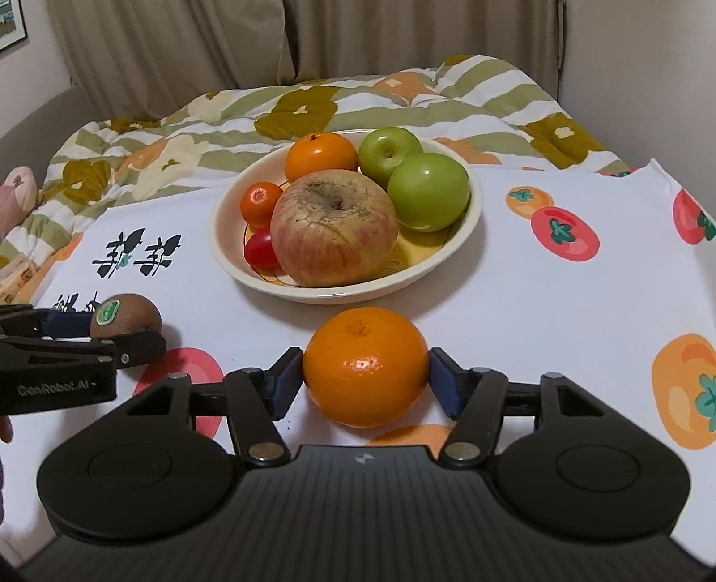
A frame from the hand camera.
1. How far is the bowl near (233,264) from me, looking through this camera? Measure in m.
It's about 0.20 m away.
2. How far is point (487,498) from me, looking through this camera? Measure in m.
It's about 0.04 m away.
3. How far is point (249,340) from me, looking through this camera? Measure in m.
It's about 0.20 m away.
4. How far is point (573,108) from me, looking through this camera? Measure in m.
It's about 0.97 m away.
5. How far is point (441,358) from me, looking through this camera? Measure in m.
It's about 0.13 m away.
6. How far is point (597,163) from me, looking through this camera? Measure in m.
It's about 0.53 m away.
